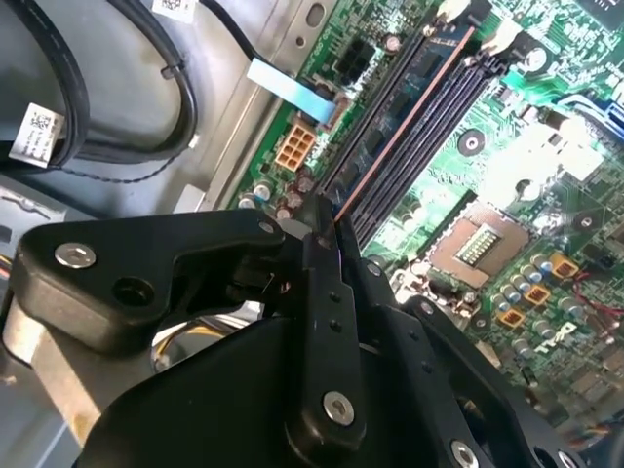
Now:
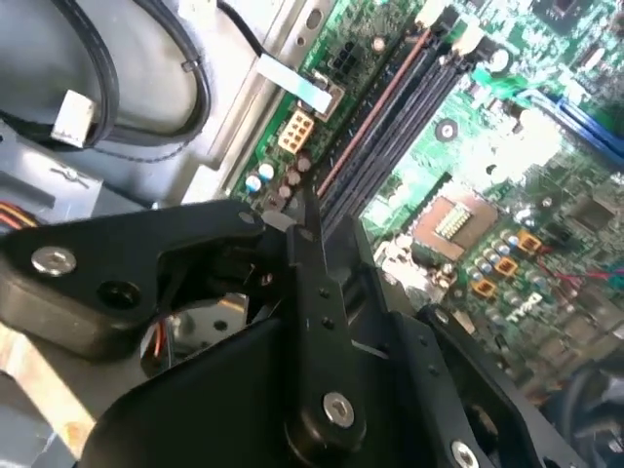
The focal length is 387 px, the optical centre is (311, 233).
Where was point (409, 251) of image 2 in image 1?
[425, 278]
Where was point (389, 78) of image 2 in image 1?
[405, 83]
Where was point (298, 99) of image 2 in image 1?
[298, 110]
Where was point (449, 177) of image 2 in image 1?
[474, 196]
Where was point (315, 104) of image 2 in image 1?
[317, 115]
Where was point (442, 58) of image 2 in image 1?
[468, 59]
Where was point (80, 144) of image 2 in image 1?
[45, 165]
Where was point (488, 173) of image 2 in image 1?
[519, 189]
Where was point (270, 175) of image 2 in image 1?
[266, 197]
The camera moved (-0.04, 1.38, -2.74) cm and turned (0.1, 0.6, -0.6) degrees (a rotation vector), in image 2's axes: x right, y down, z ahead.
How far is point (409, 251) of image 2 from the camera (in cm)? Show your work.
Same point in image 1: (425, 278)
Lens distortion: small
With the camera's turn undone = (425, 278) rotated by (-0.1, -0.6, 0.6) degrees = (420, 280)
Disparity in y = 280 − 251 = 29 px
Pixels from centre = 280 − 233 = 47 px
Depth = (focal length × move down − pixels from centre × move ahead) / disparity = (387 × 1.38 − 47 × (-2.74)) / 29 = (534.06 − (-128.78)) / 29 = 662.84 / 29 = 22.9 cm
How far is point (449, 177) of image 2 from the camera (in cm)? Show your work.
Same point in image 1: (474, 196)
Lens distortion: small
With the camera's turn undone = (474, 196) rotated by (-0.1, -0.6, 0.6) degrees = (470, 199)
Disparity in y = 199 − 177 = 22 px
Pixels from centre = 199 − 233 = -34 px
Depth = (focal length × move down − pixels from centre × move ahead) / disparity = (387 × 1.38 − (-34) × (-2.74)) / 22 = (534.06 − 93.16) / 22 = 440.9 / 22 = 20.0 cm
